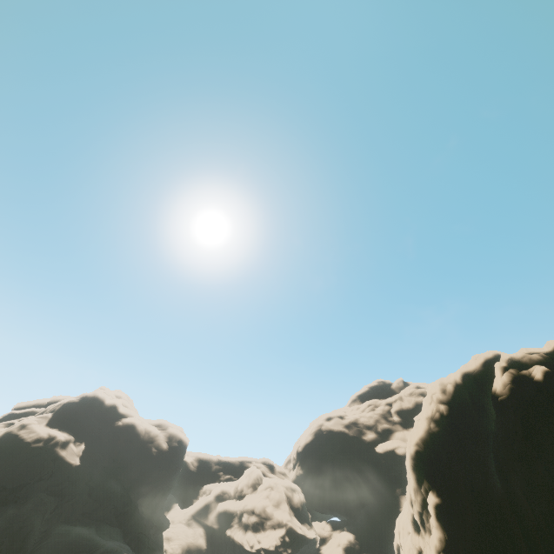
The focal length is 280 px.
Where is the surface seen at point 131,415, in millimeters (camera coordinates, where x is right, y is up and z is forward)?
(-38152, -36435, 73101)

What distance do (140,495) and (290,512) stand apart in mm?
37828

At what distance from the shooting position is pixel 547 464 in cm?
2275

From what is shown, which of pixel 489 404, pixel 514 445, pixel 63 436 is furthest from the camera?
pixel 63 436

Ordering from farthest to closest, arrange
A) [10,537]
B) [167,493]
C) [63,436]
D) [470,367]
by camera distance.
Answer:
[167,493]
[63,436]
[10,537]
[470,367]

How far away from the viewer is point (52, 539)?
144 feet

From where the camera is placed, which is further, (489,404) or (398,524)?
(398,524)

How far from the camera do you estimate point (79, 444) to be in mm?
55948

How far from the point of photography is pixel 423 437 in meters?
29.5

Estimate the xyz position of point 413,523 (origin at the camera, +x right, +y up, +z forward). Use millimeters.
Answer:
(15483, -27984, 31552)

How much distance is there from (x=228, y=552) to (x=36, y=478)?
53.1m

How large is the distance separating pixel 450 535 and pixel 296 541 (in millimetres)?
56535

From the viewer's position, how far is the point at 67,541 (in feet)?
146

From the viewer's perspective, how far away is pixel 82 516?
5125 centimetres

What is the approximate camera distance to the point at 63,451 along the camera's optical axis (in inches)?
2035

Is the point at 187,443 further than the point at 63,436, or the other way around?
the point at 187,443

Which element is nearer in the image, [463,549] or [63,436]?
[463,549]

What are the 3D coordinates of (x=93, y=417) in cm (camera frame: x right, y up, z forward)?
(-4247, -3271, 6442)

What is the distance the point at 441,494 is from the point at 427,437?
4.77 metres

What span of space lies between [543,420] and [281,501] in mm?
74907

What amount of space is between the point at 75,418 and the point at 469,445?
243 ft

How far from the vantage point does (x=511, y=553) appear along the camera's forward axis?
22986mm

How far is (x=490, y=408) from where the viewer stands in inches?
1101
